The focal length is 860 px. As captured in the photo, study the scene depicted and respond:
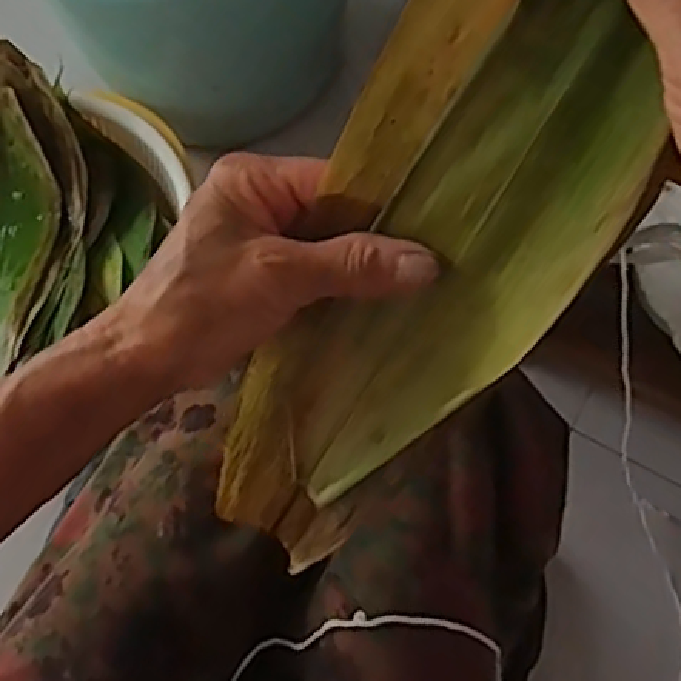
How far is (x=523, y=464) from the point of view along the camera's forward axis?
467 millimetres

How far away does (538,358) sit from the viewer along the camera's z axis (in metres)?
0.843

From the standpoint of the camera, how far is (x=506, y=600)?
46.6 centimetres

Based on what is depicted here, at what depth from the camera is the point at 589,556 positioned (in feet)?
2.568

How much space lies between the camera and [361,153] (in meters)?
0.282

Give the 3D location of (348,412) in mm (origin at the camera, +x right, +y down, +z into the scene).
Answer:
(3, 28, 351)

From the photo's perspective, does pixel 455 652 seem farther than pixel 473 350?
Yes

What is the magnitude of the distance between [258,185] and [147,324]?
0.061 meters

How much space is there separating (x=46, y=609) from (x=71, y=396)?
0.204 m

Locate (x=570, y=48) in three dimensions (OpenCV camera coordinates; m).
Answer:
(0.066, -0.084, 0.243)

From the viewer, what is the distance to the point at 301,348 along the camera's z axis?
344 millimetres

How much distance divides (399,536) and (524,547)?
80mm

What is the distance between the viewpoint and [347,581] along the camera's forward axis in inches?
17.52

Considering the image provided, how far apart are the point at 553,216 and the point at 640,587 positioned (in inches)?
23.04

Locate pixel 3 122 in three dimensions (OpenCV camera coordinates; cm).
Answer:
(-30.4, -19.7, 74.9)

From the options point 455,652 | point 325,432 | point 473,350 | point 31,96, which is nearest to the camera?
point 473,350

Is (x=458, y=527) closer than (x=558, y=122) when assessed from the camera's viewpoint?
No

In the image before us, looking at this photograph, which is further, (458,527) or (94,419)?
(458,527)

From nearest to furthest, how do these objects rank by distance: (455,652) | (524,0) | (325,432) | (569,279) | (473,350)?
(524,0) < (569,279) < (473,350) < (325,432) < (455,652)

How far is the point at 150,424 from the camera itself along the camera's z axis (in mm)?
500

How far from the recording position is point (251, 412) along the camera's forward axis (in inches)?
14.39

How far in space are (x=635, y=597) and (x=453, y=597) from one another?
39.7 cm

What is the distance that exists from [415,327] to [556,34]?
11.8 centimetres
